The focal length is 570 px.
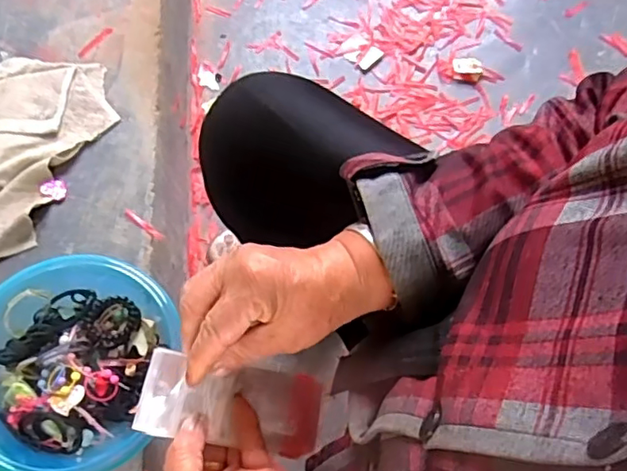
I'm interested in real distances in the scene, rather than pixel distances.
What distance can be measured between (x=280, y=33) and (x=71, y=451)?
78.1cm

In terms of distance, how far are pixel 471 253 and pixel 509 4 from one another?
899mm

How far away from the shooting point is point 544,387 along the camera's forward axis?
217 mm

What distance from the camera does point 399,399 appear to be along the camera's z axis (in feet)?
1.026

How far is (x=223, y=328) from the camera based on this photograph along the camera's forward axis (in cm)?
33.3

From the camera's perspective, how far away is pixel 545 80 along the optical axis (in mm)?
1028

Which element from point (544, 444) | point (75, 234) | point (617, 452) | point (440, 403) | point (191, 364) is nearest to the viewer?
point (617, 452)

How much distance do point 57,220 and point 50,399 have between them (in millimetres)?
235

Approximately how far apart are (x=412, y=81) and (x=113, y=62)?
499 millimetres

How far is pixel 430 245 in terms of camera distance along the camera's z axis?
352mm

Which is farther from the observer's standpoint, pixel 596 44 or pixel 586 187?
pixel 596 44

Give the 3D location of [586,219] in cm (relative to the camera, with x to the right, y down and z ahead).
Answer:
(12.0, -0.7, 25.4)

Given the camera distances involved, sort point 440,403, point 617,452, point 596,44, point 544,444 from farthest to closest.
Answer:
1. point 596,44
2. point 440,403
3. point 544,444
4. point 617,452

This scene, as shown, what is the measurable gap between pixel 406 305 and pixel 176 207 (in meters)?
0.547

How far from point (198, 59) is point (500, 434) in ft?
3.119

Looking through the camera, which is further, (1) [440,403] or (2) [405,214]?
(2) [405,214]

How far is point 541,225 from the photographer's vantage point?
274 mm

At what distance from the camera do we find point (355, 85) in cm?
102.1

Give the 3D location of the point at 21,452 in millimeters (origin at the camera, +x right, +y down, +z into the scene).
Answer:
(-293, 218, 563)

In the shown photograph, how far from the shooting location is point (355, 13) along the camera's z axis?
108.3 cm

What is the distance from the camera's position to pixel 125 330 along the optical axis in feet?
2.112

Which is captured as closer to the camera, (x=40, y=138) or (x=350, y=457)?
(x=350, y=457)

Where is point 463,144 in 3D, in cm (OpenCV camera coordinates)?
(24.8, -14.9, 96.0)
